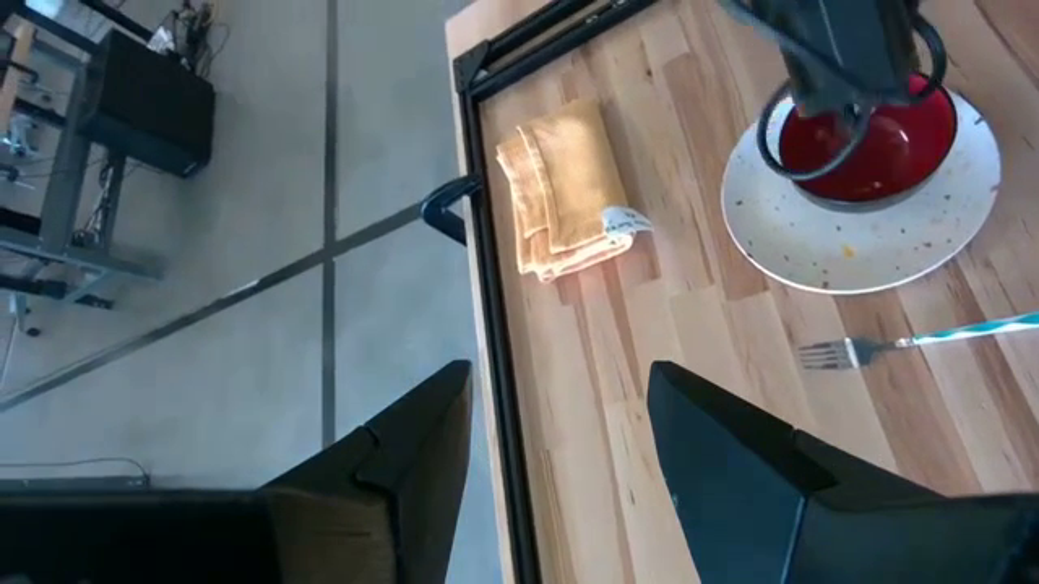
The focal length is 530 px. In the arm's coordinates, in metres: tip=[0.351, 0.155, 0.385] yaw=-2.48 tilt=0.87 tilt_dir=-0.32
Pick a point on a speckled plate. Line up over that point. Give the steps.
Speckled plate: pixel (909, 244)
Going straight down, the gripper lands at: (808, 459)
Gap right in the picture: about 0.101 m
Gap up in the picture: about 0.164 m
Picture right, in the arm's axes = (cos(yaw), sin(yaw)) = (cos(-2.48), sin(-2.48)) = (-0.789, -0.614)
Picture up, in the arm's axes = (-sin(yaw), cos(yaw)) = (0.614, -0.789)
Move = gap right * picture right + gap up * picture up = 0.101 * (-0.789, -0.614) + 0.164 * (0.614, -0.789) = (0.021, -0.191) m
New position = tip + move = (0.351, 0.155) + (0.021, -0.191) = (0.372, -0.036) m
Distance to move = sqrt(0.021^2 + (-0.191)^2) = 0.192 m
Already lined up (within 0.02 m)? 0.192 >= 0.02, so no
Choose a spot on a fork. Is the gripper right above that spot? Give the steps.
Fork: pixel (909, 344)
Going straight down, the gripper lands at: (808, 459)
Gap right in the picture: about 0.085 m
Gap up in the picture: about 0.082 m
Picture right, in the arm's axes = (cos(yaw), sin(yaw)) = (cos(-2.48), sin(-2.48)) = (-0.789, -0.614)
Picture up, in the arm's axes = (-sin(yaw), cos(yaw)) = (0.614, -0.789)
Move = gap right * picture right + gap up * picture up = 0.085 * (-0.789, -0.614) + 0.082 * (0.614, -0.789) = (-0.017, -0.117) m
New position = tip + move = (0.351, 0.155) + (-0.017, -0.117) = (0.334, 0.038) m
Distance to move = sqrt((-0.017)^2 + (-0.117)^2) = 0.118 m
Lined up (within 0.02 m)? 0.118 >= 0.02, so no
